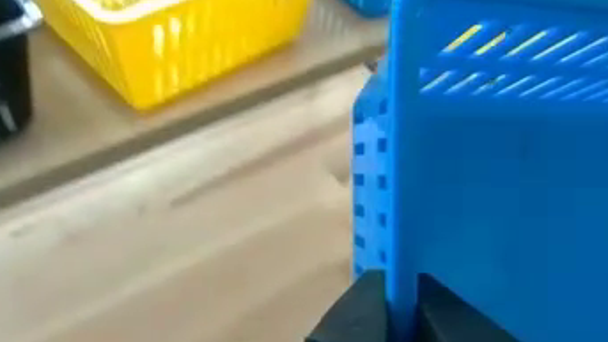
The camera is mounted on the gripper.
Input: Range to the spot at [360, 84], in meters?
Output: It's about 0.510m away.
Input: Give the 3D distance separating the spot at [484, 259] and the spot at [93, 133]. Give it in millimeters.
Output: 164mm
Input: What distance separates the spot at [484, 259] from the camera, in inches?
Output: I'd say 6.3in.
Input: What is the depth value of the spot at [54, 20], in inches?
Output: 10.2in, roughly.
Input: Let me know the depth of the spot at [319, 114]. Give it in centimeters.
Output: Somewhere near 47.9cm.
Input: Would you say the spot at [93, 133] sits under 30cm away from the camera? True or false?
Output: True
